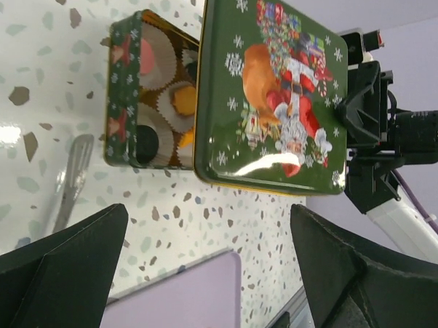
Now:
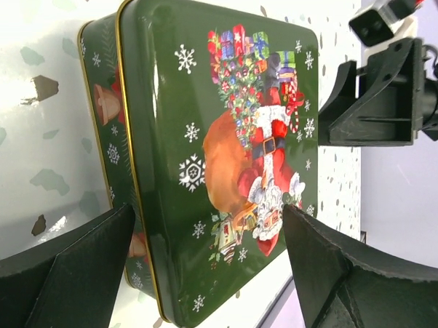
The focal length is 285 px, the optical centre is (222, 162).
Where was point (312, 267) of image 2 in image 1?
on the gripper
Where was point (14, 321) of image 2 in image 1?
on the gripper
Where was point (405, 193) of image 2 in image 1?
hidden
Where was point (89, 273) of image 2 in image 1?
on the gripper
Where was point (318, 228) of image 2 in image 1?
on the gripper
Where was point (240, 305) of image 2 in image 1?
[179, 235]
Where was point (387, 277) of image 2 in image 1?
on the gripper
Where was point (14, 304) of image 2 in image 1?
on the gripper
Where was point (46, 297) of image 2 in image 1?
on the gripper
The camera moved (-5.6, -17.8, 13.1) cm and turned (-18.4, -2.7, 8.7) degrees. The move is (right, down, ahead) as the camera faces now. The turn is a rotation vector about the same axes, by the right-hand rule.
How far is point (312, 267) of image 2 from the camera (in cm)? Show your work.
Match in image 1: it moves with the camera, so can't triangulate
Depth ≈ 10.2 cm
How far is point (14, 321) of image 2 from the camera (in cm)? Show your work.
Match in image 1: it moves with the camera, so can't triangulate
Depth ≈ 6.3 cm
